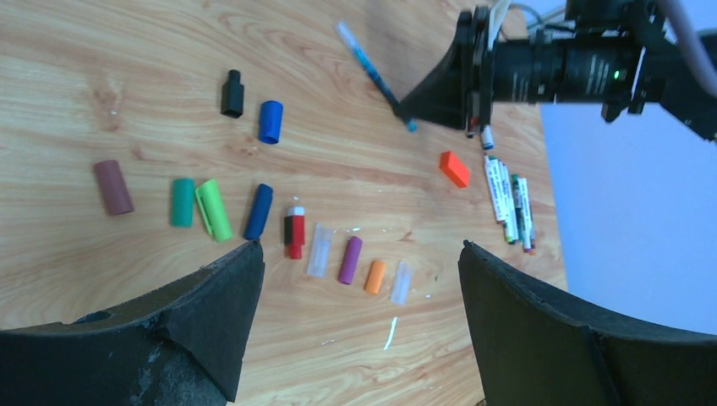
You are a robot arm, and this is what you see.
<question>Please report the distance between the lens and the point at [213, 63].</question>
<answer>Approximately 26.6 cm.</answer>
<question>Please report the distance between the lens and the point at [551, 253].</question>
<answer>Approximately 70.4 cm.</answer>
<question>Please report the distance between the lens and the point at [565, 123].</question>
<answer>Approximately 79.5 cm.</answer>
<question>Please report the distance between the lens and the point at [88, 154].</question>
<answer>Approximately 20.3 cm.</answer>
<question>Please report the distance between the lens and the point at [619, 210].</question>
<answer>Approximately 71.8 cm.</answer>
